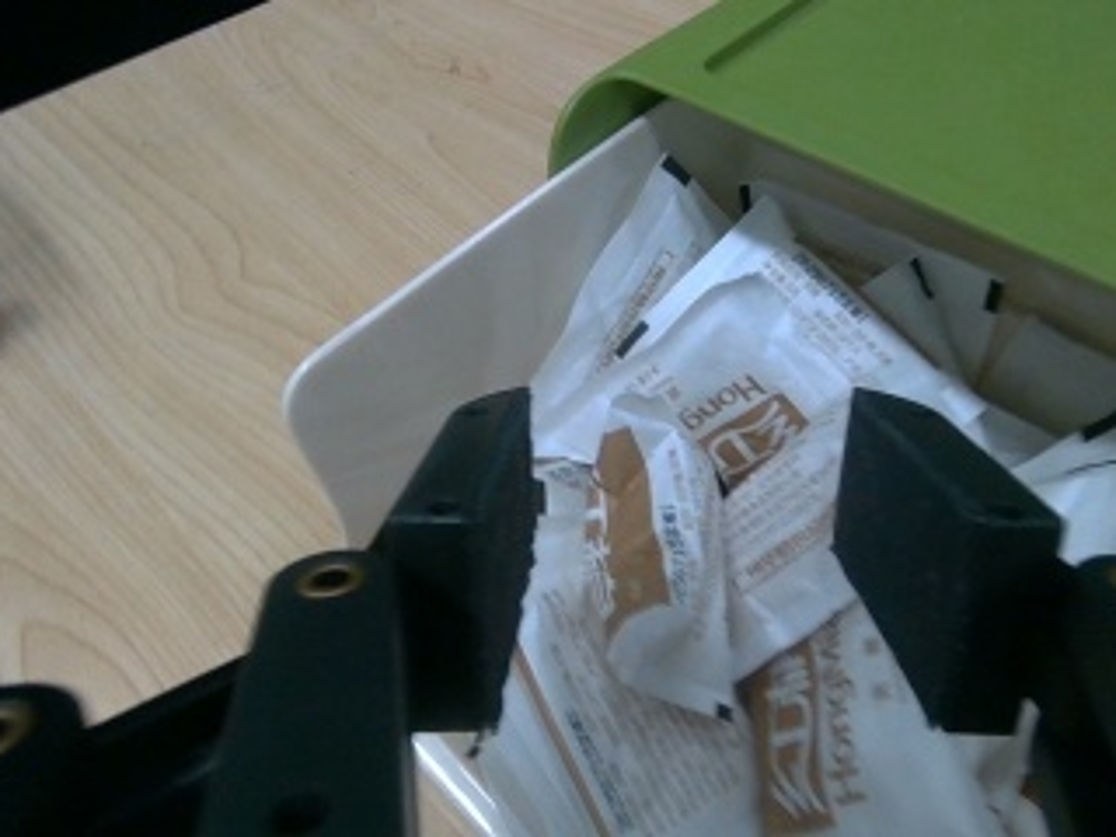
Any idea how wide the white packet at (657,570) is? Best guess: 2.3 cm.
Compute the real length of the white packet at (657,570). Best guess, 5.4 cm.
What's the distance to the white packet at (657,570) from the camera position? 13.3 cm from the camera.
